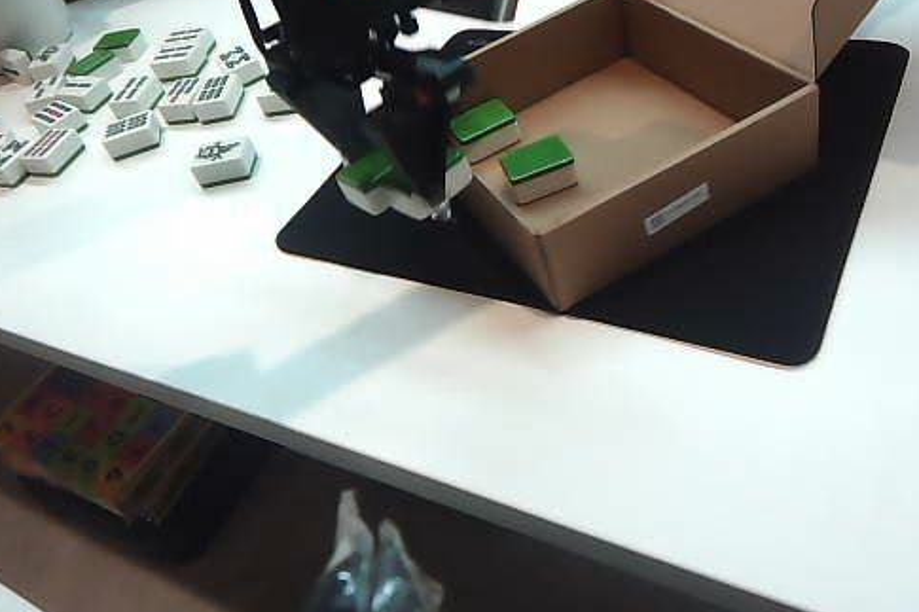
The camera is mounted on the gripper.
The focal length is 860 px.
Distance from the fingertips to the small white label @ (700,194): 415 mm.
